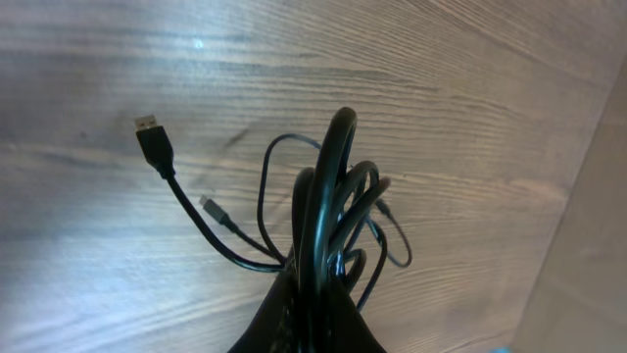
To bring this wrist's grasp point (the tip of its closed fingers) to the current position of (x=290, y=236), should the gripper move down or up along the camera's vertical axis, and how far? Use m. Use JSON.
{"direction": "down", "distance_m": 0.039}

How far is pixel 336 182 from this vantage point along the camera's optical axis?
0.109 metres

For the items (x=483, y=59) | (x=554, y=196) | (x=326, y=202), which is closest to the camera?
(x=326, y=202)

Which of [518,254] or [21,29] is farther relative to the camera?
[518,254]

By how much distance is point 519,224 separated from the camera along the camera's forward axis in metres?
0.645

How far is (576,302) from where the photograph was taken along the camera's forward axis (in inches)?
27.20

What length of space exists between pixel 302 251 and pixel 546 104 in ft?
2.137

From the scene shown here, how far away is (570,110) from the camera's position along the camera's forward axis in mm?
607

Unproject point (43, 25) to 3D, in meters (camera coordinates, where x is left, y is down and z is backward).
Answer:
(0.199, -0.111, -0.232)

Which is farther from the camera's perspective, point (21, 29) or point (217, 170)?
point (217, 170)

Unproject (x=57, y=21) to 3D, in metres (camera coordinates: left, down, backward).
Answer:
(0.191, -0.116, -0.234)

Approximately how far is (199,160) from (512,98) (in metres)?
0.492

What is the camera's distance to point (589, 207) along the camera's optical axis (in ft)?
2.232

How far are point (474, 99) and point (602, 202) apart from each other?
447 millimetres

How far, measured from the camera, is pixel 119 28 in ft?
0.828

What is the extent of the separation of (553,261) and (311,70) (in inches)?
29.40

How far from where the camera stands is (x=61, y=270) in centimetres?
28.3

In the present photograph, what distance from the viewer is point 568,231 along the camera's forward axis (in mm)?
708

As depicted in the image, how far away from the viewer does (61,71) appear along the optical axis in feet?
0.798

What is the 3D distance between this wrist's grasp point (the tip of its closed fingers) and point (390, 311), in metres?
0.489

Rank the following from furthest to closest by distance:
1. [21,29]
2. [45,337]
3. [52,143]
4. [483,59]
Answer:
[483,59] > [45,337] > [52,143] > [21,29]

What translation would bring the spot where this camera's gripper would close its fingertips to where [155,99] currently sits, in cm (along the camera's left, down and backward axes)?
(13.9, -10.2, -18.4)

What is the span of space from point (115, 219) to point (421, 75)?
384 mm

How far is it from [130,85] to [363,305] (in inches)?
16.74

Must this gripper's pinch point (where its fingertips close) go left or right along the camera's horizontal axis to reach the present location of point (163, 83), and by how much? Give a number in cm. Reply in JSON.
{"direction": "left", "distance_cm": 13.2}

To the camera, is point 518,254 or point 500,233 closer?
point 500,233

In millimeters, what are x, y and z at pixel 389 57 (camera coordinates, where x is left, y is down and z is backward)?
(-90, -143, -380)
